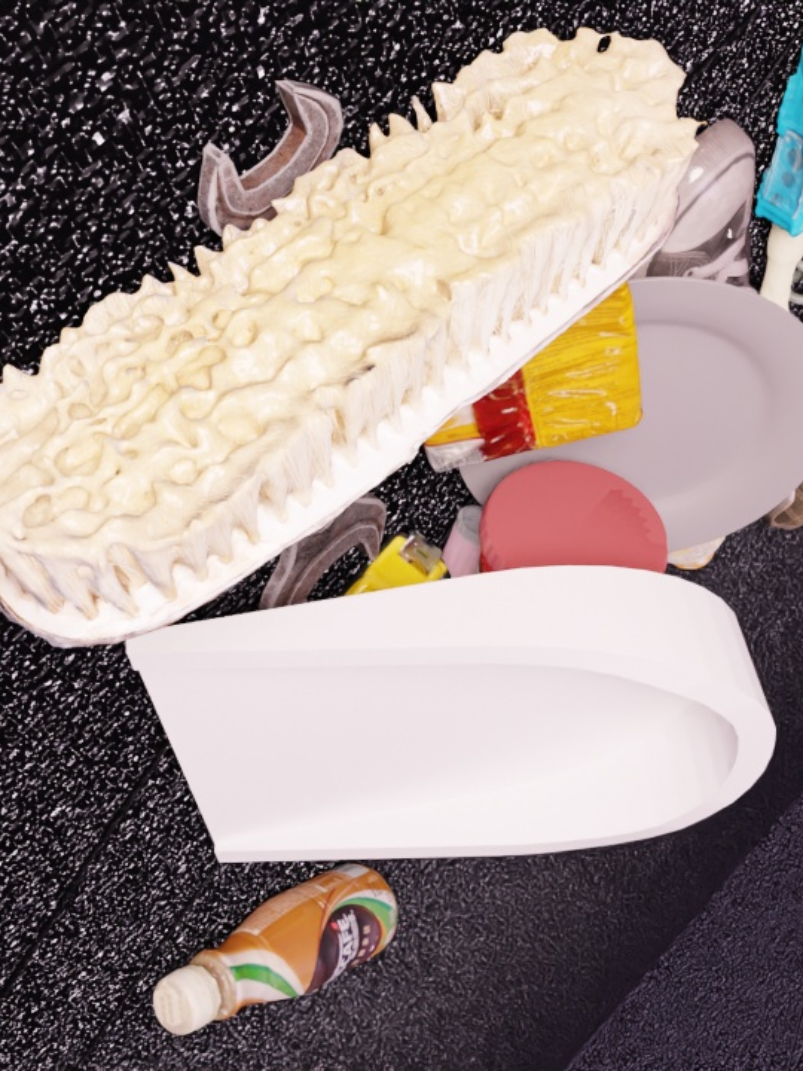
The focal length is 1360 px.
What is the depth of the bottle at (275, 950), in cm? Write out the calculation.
Opposite edges: (159, 1022), (389, 885)
Real size ~ 15.5 cm
Size in pixels = sqrt((389 - 159)**2 + (1022 - 885)**2) = 268 px
Depth = focal length * real size / size in pixels = 1360 * 15.5 / 268 = 78.7 cm
